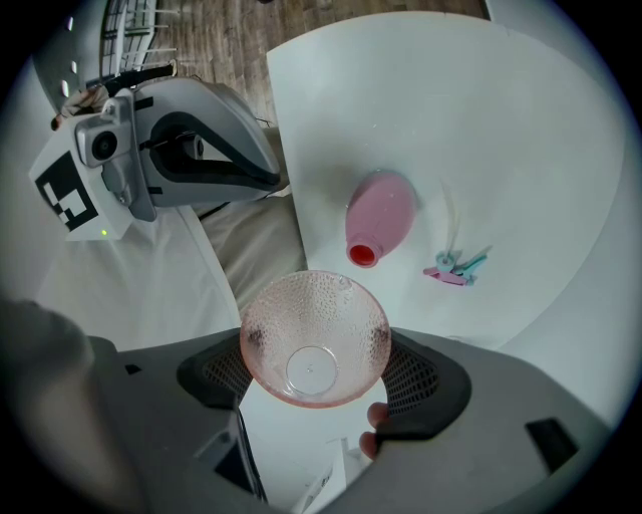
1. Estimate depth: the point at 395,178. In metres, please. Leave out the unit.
0.17
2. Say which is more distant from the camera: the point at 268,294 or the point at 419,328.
point at 419,328
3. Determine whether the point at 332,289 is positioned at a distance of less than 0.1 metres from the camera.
yes
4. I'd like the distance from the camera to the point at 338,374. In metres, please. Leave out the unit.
0.07
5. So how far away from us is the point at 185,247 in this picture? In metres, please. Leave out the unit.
0.16
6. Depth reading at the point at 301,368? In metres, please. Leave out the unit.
0.08
